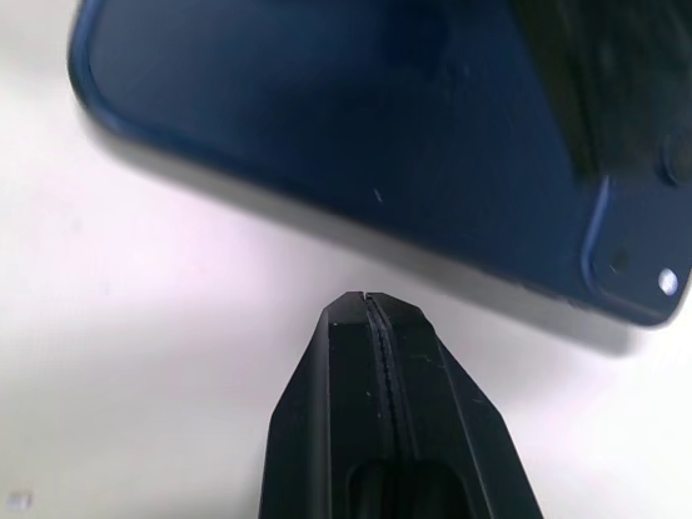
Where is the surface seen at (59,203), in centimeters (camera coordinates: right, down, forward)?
(-5.9, -1.2, 9.8)

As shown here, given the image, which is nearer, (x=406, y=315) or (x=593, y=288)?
(x=406, y=315)

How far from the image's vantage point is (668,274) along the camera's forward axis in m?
0.141

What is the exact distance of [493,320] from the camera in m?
0.138

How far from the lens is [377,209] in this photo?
104mm

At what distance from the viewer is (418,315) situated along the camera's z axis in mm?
80

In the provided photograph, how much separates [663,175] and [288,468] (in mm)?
127

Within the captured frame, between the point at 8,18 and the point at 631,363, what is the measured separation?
0.188 meters

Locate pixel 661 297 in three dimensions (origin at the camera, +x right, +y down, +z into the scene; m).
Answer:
(0.088, 0.011, 0.141)

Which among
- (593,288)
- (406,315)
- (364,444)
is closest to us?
(364,444)

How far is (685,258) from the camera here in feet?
0.468

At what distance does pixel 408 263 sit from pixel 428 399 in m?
0.061

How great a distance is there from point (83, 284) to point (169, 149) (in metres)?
0.033

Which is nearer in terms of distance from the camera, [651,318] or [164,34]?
[164,34]

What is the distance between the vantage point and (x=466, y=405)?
0.066 m

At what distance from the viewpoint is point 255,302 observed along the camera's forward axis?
0.362ft

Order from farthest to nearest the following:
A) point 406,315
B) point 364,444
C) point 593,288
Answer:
1. point 593,288
2. point 406,315
3. point 364,444

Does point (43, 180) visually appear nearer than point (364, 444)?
No

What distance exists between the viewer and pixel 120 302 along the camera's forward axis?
101mm

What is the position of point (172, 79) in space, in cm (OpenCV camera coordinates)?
(-3.4, -3.5, 9.4)

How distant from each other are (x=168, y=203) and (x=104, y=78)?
26 mm

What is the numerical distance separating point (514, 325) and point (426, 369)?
0.084m

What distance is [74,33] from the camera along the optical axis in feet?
0.297
